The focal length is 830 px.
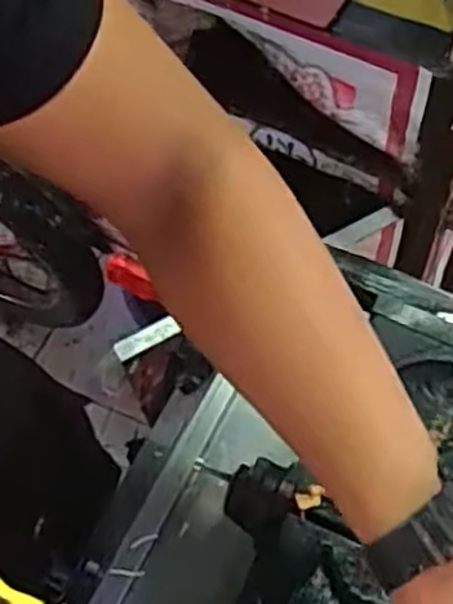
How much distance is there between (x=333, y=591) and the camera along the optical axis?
536 millimetres

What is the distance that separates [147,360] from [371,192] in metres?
0.30

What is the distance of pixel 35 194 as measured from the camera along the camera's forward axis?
48.97 inches

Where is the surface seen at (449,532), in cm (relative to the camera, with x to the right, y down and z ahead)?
(10.4, 10.7, 37.9)

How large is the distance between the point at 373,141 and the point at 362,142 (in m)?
0.03

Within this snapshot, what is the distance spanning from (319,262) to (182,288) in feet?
0.23

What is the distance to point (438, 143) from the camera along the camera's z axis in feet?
2.54

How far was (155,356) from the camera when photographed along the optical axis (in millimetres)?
869

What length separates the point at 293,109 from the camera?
0.88 m

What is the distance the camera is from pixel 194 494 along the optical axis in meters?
0.63

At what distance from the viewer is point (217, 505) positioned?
62.5 centimetres

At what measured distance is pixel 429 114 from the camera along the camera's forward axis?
751 millimetres

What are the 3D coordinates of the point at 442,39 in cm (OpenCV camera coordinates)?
(19.1, -23.3, 71.8)

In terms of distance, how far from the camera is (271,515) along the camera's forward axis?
55.3 centimetres

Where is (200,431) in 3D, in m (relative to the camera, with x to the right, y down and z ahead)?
(-0.018, 0.097, 0.634)

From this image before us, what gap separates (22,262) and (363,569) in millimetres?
1042
